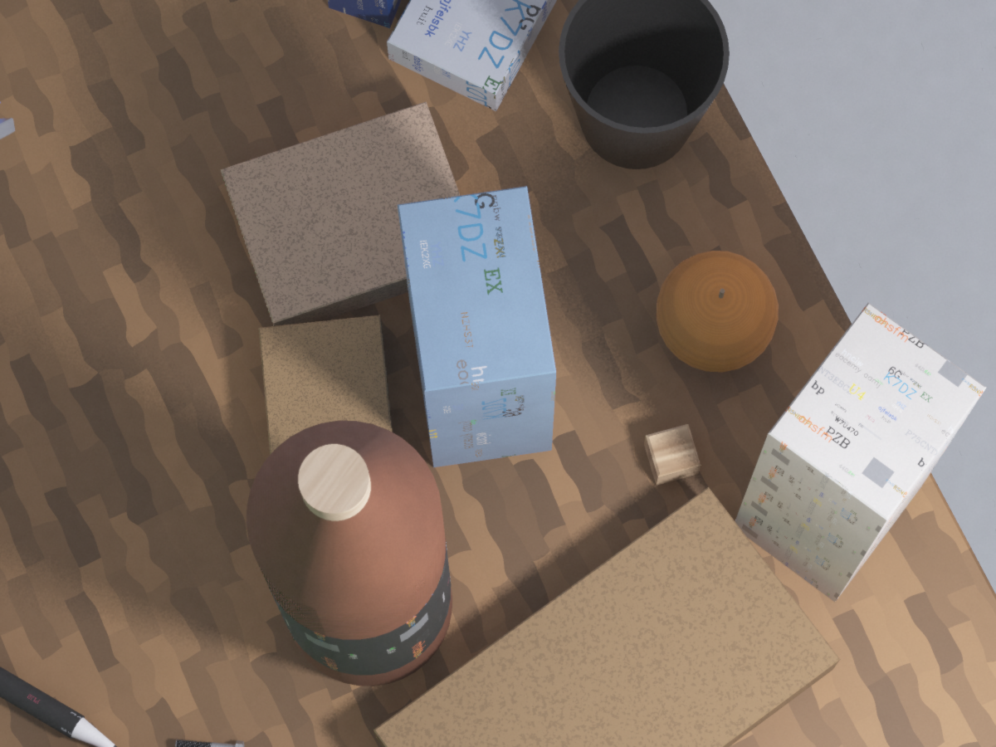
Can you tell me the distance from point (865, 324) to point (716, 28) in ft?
0.78

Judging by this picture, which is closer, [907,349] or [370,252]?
[907,349]

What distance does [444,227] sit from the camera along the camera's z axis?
4.594ft

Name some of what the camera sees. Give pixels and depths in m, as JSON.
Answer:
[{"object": "box", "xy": [337, 213], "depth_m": 1.551}, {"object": "bottle", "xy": [353, 550], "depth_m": 1.259}]

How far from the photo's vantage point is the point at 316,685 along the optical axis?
59.69 inches

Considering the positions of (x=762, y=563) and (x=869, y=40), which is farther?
(x=869, y=40)

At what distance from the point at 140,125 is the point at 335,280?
5.87 inches

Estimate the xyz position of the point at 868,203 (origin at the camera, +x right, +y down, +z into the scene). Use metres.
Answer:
(0.290, -0.133, 2.268)

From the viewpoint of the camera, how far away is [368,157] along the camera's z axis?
1.56 metres

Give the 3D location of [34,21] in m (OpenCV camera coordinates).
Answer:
(-0.257, -0.196, 1.608)

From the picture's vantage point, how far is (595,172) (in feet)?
5.20

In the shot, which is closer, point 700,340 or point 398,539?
point 398,539

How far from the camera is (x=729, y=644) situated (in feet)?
4.86

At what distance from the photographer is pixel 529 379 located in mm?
1388

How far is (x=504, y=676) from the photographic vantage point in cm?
147.8

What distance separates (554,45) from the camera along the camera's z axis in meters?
1.60

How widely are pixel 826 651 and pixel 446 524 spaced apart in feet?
0.70

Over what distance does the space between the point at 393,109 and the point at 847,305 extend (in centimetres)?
73.7
